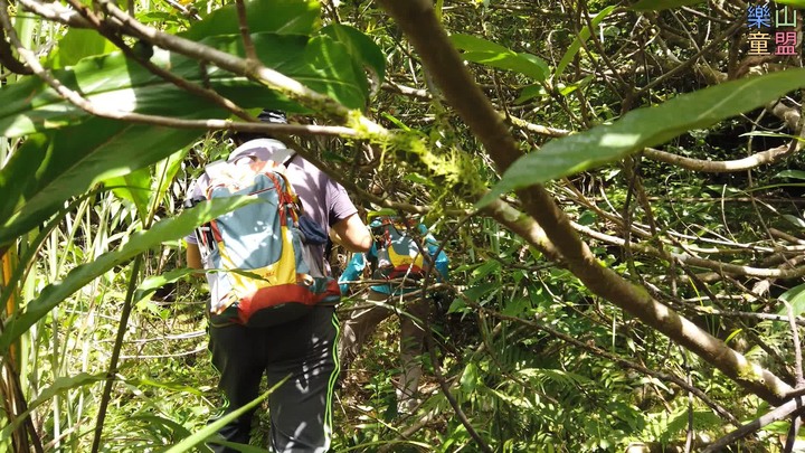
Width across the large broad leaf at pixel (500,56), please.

69 mm

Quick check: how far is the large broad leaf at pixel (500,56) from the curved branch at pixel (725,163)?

1939 mm

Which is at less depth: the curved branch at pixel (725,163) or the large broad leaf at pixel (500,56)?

the large broad leaf

